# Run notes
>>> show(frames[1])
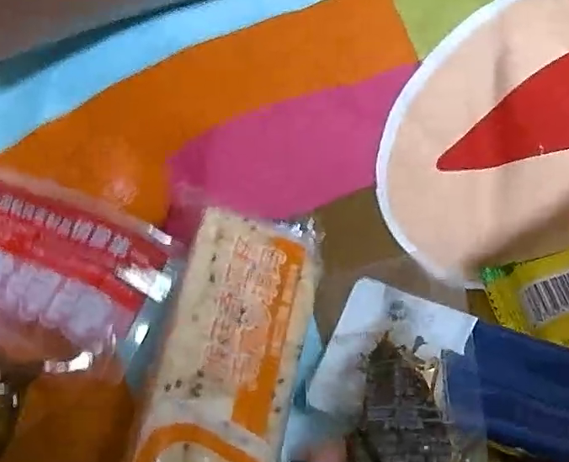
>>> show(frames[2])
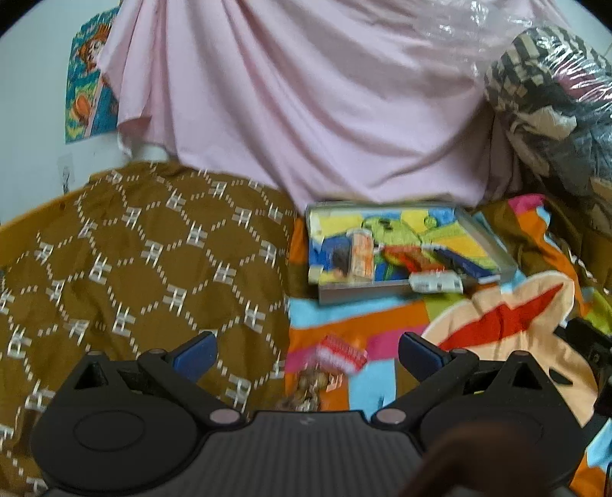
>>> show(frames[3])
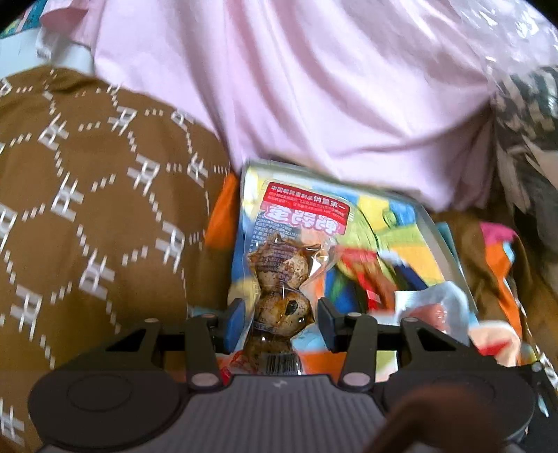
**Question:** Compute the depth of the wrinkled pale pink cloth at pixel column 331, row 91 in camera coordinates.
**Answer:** 34.0 cm

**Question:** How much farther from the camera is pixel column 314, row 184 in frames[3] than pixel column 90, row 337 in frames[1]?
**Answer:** 26.4 cm

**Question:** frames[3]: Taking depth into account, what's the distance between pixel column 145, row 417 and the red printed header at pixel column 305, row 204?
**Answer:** 13.8 cm

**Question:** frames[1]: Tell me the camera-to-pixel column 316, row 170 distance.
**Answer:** 19.9 cm

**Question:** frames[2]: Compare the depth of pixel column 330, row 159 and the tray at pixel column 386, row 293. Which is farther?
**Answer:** Pixel column 330, row 159

